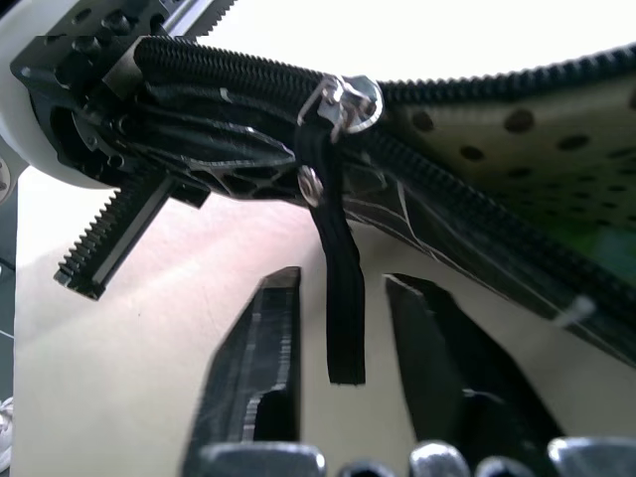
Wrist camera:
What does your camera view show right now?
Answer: A partly open dark pouch with a patterned outside and a spotted lining is held at one end by a black gripper with toothed rails, while its black pull tab hangs between two dark gripper fingers above a pale surface.
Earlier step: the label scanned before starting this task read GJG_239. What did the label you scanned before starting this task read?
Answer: GJG_239
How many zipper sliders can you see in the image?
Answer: One
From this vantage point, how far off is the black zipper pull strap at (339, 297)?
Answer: Estimated at 8.3 cm.
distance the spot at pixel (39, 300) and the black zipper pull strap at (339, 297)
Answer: ~22.2 cm
